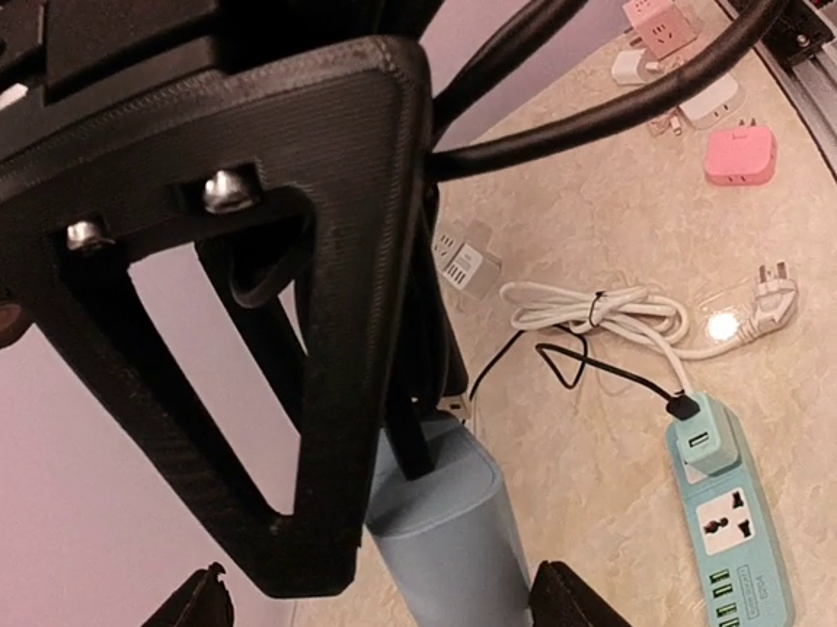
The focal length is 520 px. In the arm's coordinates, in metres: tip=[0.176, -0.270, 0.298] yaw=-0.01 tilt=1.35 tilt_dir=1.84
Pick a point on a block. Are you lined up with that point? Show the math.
Block: pixel (466, 569)
Spot straight below the gripper: (379, 592)
Gap right in the picture ≈ 0.017 m
Gap up in the picture ≈ 0.001 m
Picture right, in the arm's axes = (cos(yaw), sin(yaw)) = (cos(-0.01), sin(-0.01)) = (1.000, -0.010)
Picture up, in the arm's axes = (-sin(yaw), cos(yaw)) = (0.010, 1.000)
Move = gap right × picture right + gap up × picture up = 0.017 × (1.000, -0.010) + 0.001 × (0.010, 1.000) = (0.017, 0.001) m
New position = tip + move = (0.176, -0.270) + (0.017, 0.001) = (0.193, -0.269) m
Length of the move = √(0.017² + 0.001²) = 0.017 m
Lined up (within 0.02 m)? 0.017 < 0.02, so yes
